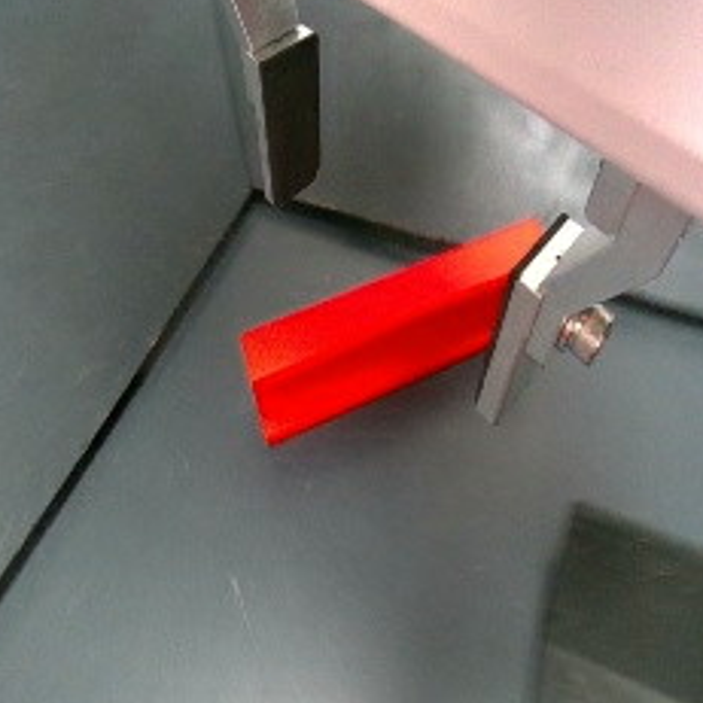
Estimate depth: pixel (171,640). (Unit: cm) Tell me briefly.
18.4 centimeters or so.
Estimate the real-world distance between pixel (129,497) and pixel (454,668). (Unit: cm) Tell me briefly.
It's about 15.1 centimeters.
Please tell me the depth of pixel (454,668) as seen from the camera. (Unit: cm) Tell me briefly.
It's about 17.4 centimeters away.
Give me the direct distance from pixel (171,640) to pixel (1,281). (Unit: cm) Tell me briefly.
Around 13.9 centimeters.
